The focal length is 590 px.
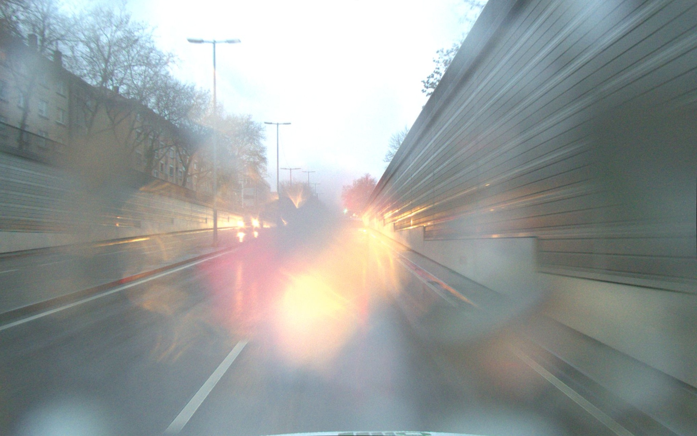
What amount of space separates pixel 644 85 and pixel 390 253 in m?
20.0

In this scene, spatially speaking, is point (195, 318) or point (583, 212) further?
point (195, 318)

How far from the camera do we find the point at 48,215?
2766 cm

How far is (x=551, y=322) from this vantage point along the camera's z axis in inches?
322

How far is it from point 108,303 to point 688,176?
29.9ft

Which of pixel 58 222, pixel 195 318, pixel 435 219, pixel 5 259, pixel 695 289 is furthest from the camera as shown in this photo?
pixel 58 222

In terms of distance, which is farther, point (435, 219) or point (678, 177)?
point (435, 219)

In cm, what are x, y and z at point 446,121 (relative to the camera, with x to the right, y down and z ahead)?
(262, -253, 1667)

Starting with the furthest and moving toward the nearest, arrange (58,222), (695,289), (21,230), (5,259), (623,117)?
(58,222) > (21,230) > (5,259) > (623,117) > (695,289)

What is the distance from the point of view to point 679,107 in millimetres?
5213

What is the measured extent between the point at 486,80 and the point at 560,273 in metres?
5.46

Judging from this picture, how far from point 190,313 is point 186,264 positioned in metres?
8.47

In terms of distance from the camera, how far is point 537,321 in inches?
326

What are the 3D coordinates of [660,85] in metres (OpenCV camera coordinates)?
(2.90, -1.16, 5.54)

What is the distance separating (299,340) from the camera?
753 centimetres

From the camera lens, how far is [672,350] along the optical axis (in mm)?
5261

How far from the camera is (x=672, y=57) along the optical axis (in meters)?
5.29

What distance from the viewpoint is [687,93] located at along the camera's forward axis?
5.11 metres

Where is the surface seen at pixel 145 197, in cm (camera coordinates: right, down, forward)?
(-1471, -115, 4121)

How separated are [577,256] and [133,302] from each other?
7.56 m

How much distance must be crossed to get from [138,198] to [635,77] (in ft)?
125

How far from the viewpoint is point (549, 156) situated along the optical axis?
8471 millimetres

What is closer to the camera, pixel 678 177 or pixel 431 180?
pixel 678 177
